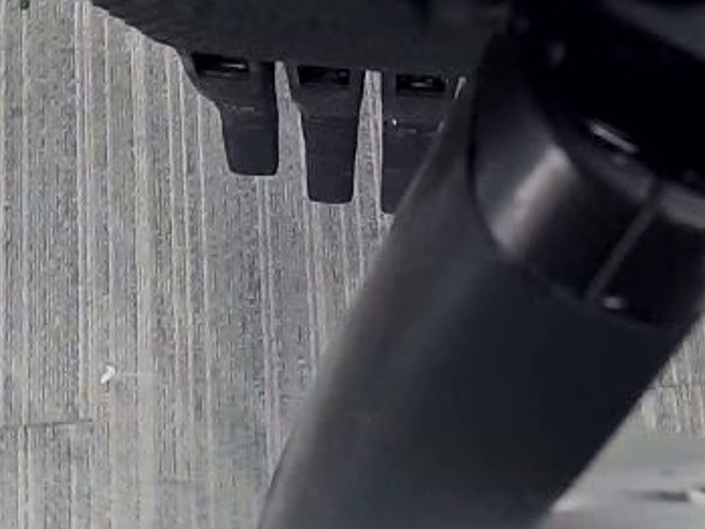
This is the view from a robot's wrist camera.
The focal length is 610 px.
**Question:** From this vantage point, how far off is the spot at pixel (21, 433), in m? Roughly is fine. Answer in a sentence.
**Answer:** From where the picture was taken, the spot at pixel (21, 433) is about 0.58 meters away.

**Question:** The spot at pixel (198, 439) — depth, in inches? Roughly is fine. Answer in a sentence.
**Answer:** Looking through the camera, the spot at pixel (198, 439) is about 23 inches away.

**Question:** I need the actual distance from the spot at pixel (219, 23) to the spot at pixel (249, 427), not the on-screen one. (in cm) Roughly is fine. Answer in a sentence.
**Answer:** The Euclidean distance from the spot at pixel (219, 23) to the spot at pixel (249, 427) measures 54 centimeters.

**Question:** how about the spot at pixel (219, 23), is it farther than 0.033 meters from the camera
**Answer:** yes

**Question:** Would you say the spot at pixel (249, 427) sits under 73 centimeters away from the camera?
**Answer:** yes

